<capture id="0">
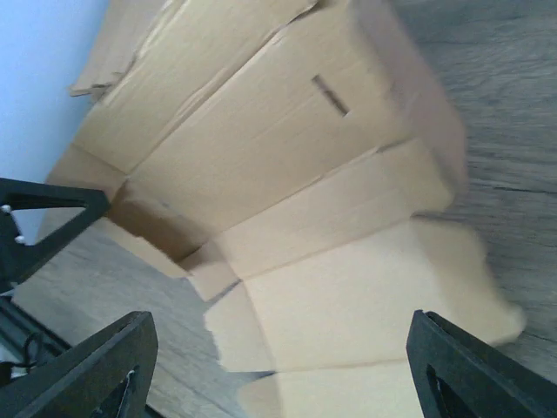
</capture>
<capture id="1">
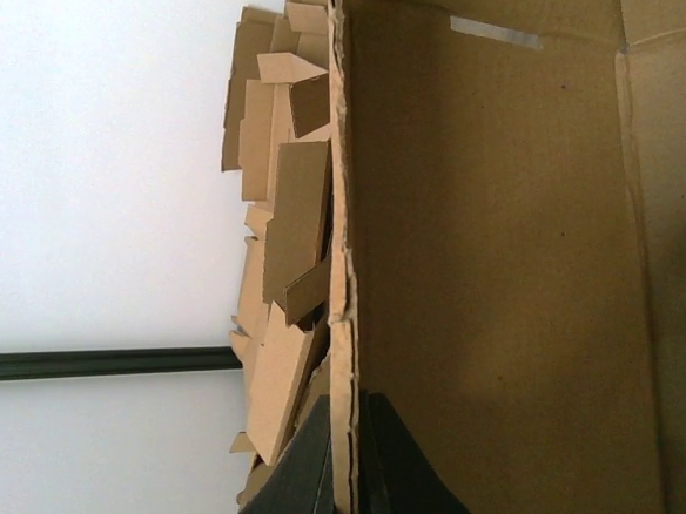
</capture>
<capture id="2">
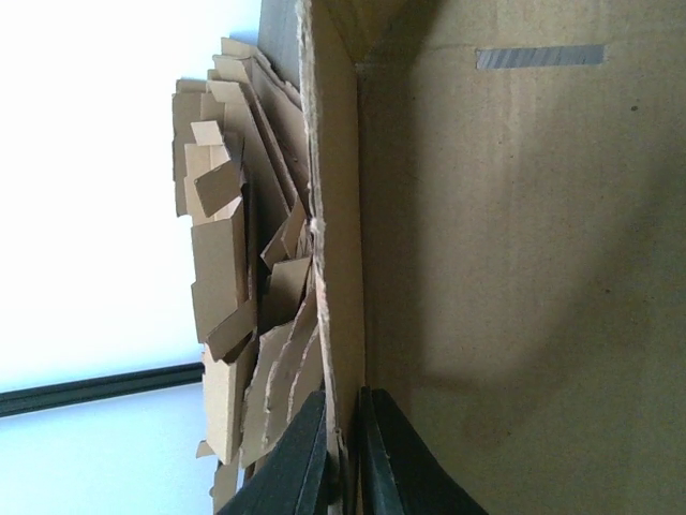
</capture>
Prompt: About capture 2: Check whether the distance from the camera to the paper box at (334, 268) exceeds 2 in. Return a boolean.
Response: true

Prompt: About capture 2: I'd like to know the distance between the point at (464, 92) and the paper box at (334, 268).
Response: 2.2 in

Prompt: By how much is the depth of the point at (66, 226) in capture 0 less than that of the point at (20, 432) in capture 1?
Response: 15.4 in

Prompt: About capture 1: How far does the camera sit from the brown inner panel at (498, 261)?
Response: 5.1 in

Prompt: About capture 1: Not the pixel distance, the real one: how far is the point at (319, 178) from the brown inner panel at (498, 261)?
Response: 5.1 in

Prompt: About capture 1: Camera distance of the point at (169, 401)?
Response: 28.4 in

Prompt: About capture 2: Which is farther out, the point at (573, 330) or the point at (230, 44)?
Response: the point at (230, 44)

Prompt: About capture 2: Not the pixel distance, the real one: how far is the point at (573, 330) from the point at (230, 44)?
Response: 20.5 in

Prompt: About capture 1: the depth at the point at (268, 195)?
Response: 19.9 in

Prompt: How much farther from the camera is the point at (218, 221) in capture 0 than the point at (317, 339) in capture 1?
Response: 2.5 in

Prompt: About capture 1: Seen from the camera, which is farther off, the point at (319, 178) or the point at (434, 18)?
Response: the point at (319, 178)

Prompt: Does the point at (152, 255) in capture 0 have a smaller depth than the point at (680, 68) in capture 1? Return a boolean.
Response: false

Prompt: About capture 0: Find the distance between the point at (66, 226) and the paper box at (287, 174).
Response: 6.2 in

